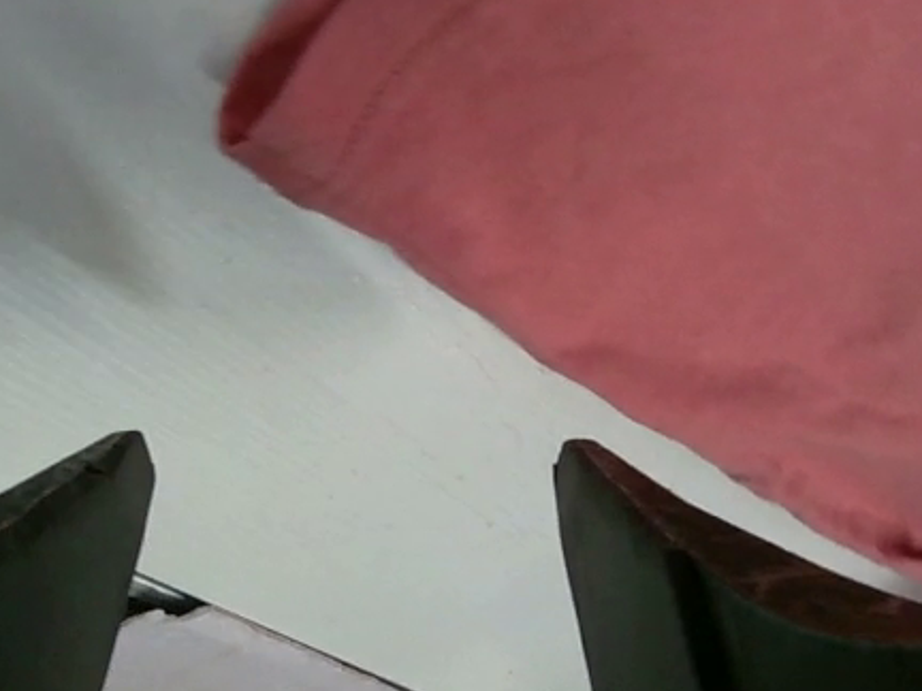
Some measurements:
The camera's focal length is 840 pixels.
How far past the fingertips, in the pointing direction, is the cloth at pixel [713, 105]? 2.0 inches.
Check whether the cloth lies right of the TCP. Yes.
